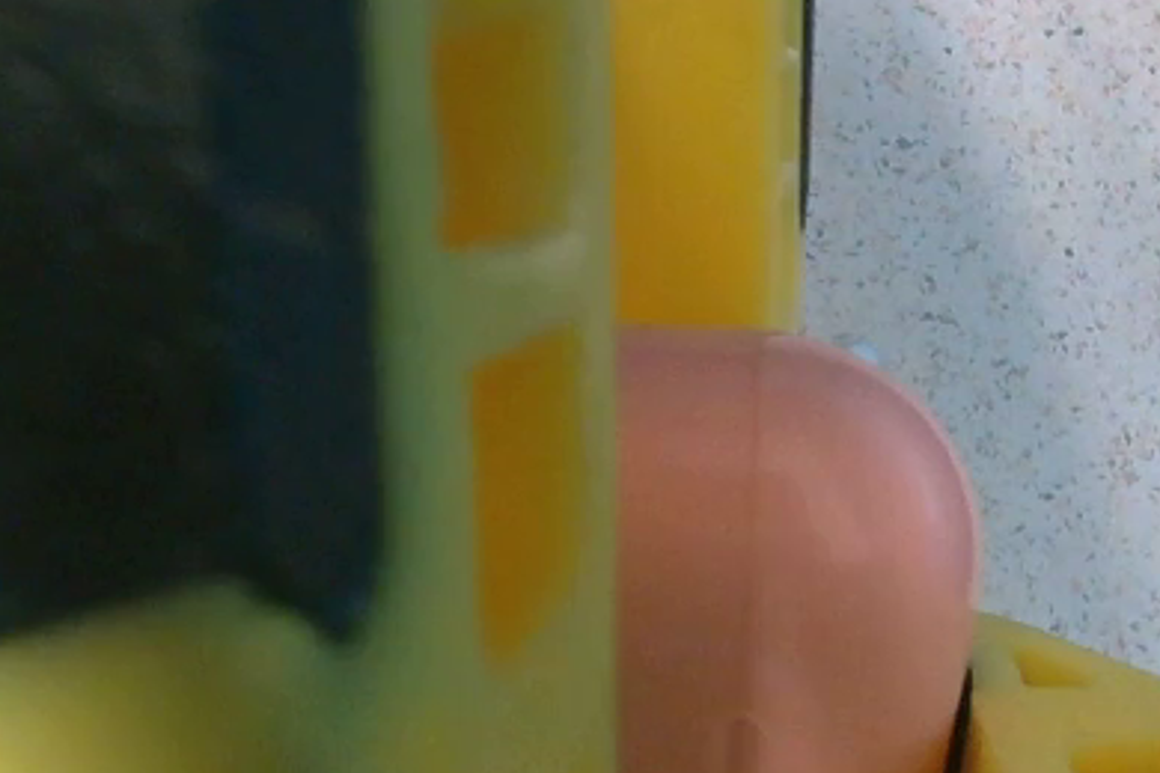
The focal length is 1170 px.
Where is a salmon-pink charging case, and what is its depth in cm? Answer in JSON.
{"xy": [798, 500], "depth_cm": 6.7}
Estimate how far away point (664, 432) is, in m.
0.07
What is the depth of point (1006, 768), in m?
0.07
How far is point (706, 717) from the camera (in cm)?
6.9
